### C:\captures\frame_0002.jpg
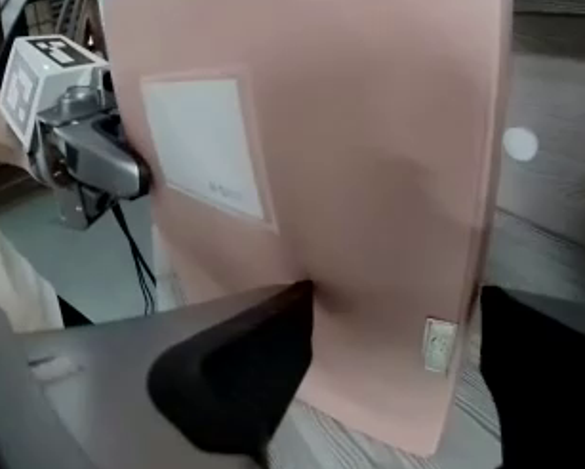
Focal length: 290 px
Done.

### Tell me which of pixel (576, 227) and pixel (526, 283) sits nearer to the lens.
Pixel (576, 227).

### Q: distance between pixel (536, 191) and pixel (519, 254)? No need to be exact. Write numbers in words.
Eleven centimetres.

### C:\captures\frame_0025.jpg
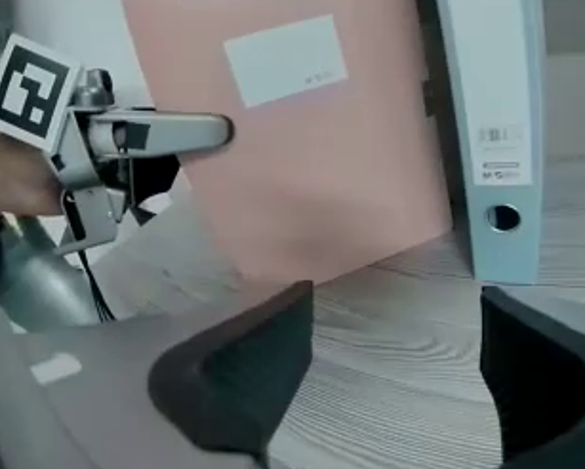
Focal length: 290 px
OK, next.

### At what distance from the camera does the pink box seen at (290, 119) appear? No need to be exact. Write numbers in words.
Twenty-two centimetres.

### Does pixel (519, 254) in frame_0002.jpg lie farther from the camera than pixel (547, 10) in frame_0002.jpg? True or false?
True.

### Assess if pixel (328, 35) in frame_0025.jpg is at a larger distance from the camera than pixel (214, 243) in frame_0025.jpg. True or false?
False.

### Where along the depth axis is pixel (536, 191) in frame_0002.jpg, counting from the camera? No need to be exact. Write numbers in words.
Twenty-eight centimetres.

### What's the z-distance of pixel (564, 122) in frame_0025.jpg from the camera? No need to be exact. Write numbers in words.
Twenty-six centimetres.

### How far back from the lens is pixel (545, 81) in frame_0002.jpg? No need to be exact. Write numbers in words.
Twenty centimetres.

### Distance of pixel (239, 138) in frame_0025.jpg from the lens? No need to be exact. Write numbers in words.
Twenty-three centimetres.

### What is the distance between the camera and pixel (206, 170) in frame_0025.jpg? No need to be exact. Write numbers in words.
Twenty-five centimetres.

